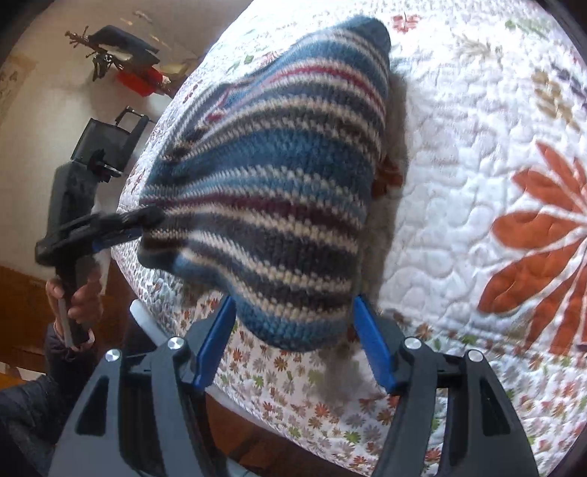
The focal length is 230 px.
(1) I want to know how far the point at (186,346) is from the camera.
Solution: 7.6 centimetres
(2) I want to know how far the point at (352,356) is from the camera.
Solution: 15.0 centimetres
(3) I want to know how far the point at (455,313) is from the camera.
Solution: 11.9 centimetres
(4) I want to know how far the point at (339,392) is from the camera.
Solution: 14.4 centimetres
(5) I want to know how far the point at (435,78) is from the camera.
Solution: 15.3 centimetres
(6) I want to know how far the point at (168,111) is from the camera.
Solution: 63.8 centimetres
